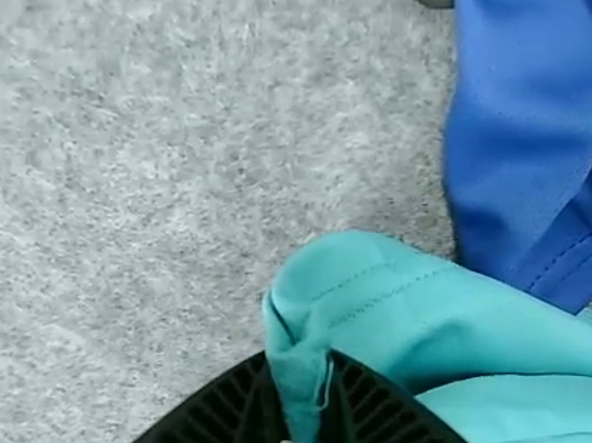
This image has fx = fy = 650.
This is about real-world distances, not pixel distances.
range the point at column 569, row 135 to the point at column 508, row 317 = 4 cm.
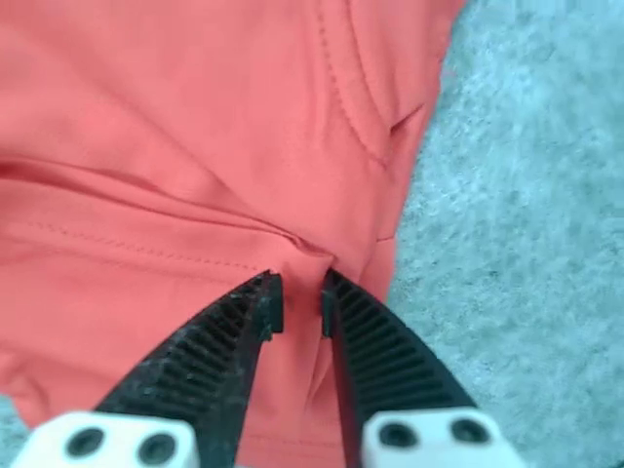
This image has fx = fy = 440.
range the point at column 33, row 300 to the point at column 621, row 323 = 19 cm.
